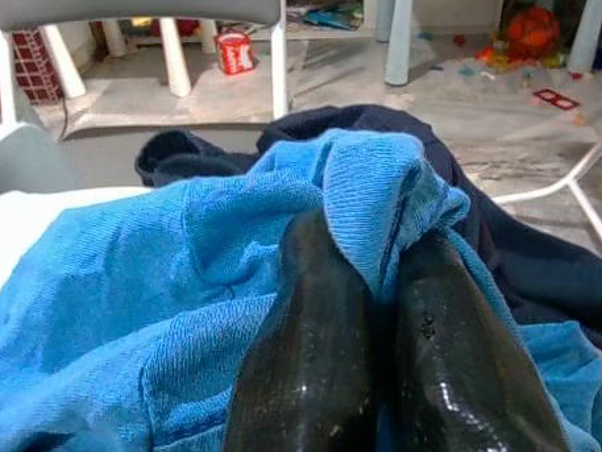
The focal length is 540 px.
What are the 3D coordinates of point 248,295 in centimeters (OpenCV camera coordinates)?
(-1.1, 1.4, 11.0)

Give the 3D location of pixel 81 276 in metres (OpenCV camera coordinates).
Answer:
(-0.047, 0.011, 0.116)

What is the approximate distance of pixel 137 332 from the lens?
0.11 metres

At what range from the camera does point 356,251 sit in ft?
0.23

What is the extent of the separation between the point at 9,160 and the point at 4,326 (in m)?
0.31

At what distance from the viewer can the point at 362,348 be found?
0.202ft

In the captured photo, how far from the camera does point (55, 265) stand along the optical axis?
12.0cm

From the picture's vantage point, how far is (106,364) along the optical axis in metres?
0.10

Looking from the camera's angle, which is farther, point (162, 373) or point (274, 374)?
point (162, 373)

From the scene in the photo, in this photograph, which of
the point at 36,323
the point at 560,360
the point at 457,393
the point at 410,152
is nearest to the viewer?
the point at 457,393

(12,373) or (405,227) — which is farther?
(12,373)

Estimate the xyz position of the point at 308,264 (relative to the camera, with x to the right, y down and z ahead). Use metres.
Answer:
(0.001, 0.005, 0.071)

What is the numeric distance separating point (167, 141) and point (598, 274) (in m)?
0.26

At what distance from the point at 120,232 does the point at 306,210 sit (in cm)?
4.3

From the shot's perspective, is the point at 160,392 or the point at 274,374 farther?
the point at 160,392

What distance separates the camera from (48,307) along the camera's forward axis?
118mm

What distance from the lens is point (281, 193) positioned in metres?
0.10

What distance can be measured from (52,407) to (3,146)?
1.141ft

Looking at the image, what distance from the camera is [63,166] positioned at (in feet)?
1.44

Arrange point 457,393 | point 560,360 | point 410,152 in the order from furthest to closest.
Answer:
point 560,360, point 410,152, point 457,393

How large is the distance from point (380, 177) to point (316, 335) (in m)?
0.03

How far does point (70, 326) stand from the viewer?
0.12m

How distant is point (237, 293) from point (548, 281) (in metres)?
0.23
